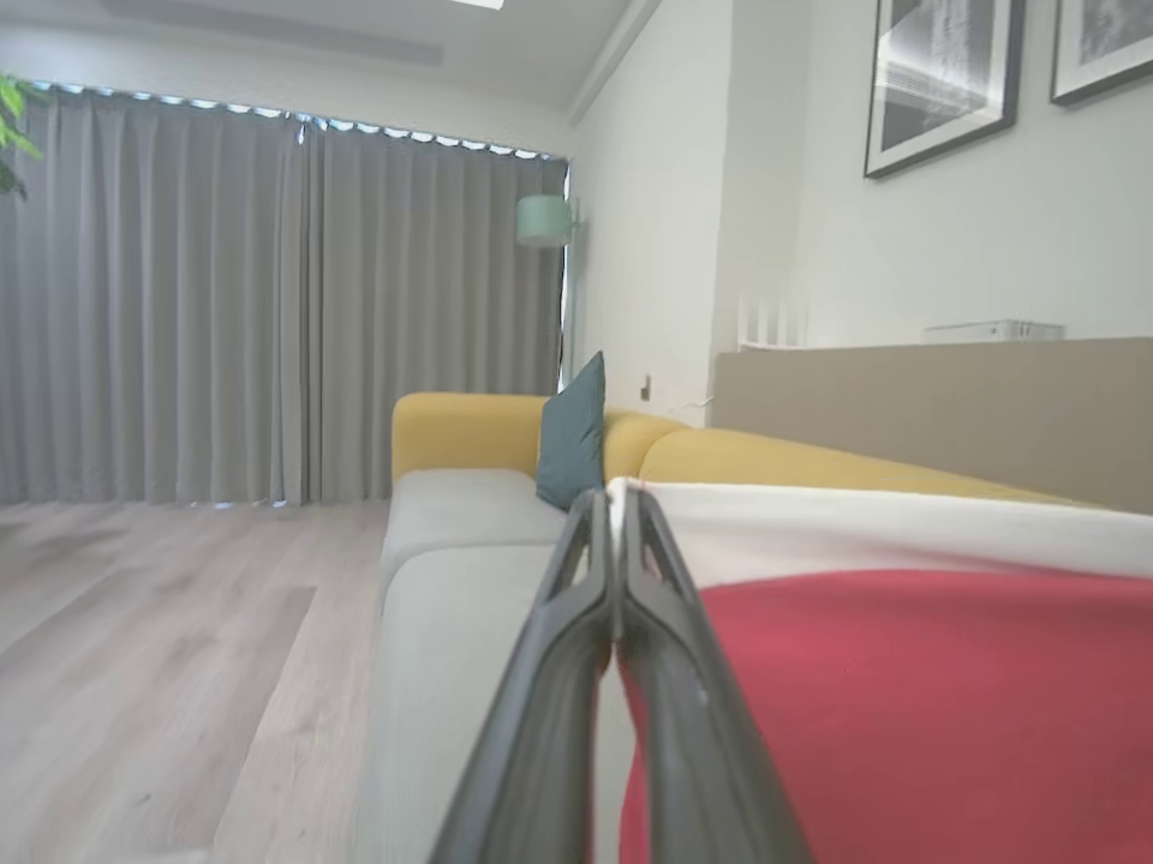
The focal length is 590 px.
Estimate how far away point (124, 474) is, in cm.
298.1
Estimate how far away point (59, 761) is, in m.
1.077
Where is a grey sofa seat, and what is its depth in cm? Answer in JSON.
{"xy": [459, 505], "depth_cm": 182.5}
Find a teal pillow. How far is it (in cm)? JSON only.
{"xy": [577, 409], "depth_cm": 182.9}
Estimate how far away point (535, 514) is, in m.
1.795
